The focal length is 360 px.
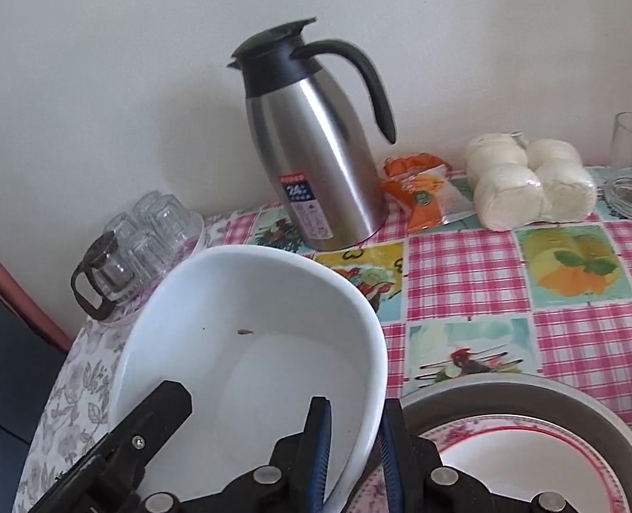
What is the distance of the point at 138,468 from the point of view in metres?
0.098

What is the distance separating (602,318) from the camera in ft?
0.796

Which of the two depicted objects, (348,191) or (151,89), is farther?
(151,89)

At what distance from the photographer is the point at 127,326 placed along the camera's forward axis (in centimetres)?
51.8

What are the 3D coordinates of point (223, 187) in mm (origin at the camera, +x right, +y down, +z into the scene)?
(-169, -130, 628)

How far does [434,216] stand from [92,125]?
0.649 metres

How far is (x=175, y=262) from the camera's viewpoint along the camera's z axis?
21.94 inches

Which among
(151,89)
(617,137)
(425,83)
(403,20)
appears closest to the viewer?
(617,137)

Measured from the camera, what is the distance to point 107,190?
683mm

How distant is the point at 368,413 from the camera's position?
0.299 feet

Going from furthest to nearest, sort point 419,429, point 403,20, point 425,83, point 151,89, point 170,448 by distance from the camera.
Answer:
1. point 151,89
2. point 425,83
3. point 403,20
4. point 419,429
5. point 170,448

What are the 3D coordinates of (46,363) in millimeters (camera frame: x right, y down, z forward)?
(-1140, 377, 1115)

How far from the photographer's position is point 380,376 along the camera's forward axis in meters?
0.096

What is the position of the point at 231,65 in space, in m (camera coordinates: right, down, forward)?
(-0.100, -0.223, 0.360)

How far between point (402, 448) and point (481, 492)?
26 millimetres

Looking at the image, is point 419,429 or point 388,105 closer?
point 419,429

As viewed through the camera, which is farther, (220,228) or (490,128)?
(220,228)

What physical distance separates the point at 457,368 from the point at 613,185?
313 millimetres

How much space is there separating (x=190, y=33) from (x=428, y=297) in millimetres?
501

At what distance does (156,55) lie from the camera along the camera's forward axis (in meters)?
0.466

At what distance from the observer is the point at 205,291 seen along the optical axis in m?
0.150

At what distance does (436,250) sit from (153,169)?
53.7 centimetres

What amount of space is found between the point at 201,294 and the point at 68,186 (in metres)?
0.797
